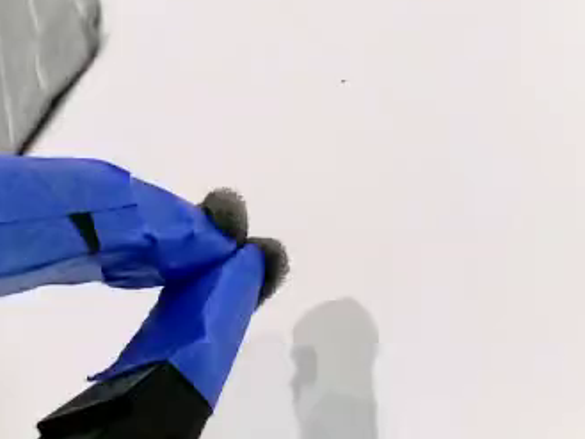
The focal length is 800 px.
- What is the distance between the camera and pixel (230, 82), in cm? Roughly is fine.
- 21 cm
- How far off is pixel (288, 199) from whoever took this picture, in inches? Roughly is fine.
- 7 in
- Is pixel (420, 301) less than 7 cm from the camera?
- no
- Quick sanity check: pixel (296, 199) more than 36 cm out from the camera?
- no
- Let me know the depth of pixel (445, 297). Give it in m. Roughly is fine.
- 0.14 m
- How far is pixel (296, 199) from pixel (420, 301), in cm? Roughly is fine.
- 4 cm
